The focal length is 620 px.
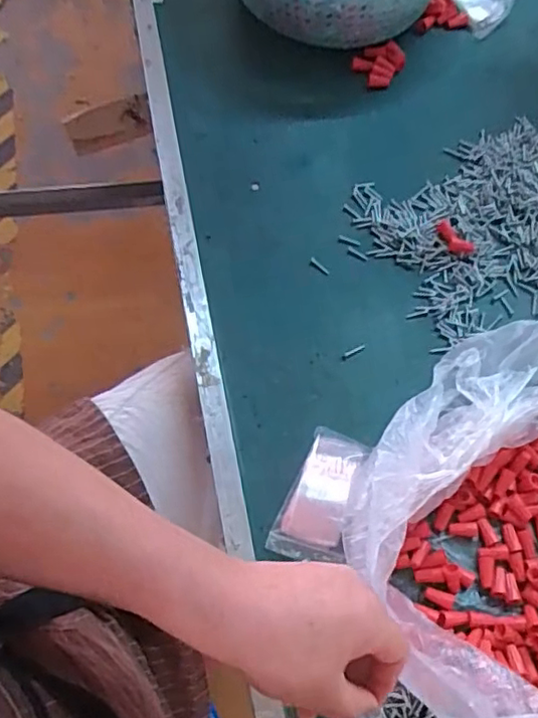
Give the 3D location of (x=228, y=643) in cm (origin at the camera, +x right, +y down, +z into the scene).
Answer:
(-1.8, 14.0, 29.6)

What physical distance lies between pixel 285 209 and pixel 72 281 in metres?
0.92

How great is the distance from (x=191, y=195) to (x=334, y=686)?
44.2 centimetres

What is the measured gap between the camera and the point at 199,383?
523 millimetres

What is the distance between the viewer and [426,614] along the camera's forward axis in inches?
16.93

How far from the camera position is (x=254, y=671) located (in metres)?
0.30

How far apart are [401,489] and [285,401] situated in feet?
0.48

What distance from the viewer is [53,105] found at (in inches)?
62.29

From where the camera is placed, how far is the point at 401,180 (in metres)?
0.59

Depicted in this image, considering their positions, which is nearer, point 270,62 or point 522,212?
point 522,212

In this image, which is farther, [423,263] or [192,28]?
[192,28]

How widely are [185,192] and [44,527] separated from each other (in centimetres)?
37.1

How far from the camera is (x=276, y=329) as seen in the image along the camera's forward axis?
545mm

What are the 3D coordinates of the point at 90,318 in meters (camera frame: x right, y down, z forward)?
(-0.381, -0.082, 1.415)

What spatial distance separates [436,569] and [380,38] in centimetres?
53.3

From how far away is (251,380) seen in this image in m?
0.52

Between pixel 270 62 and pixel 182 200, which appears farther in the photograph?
pixel 270 62

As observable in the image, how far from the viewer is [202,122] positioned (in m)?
0.63

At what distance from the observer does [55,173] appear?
1.35 m

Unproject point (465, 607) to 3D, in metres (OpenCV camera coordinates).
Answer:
(0.148, 0.187, 0.437)

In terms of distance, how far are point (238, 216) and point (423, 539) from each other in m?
0.34
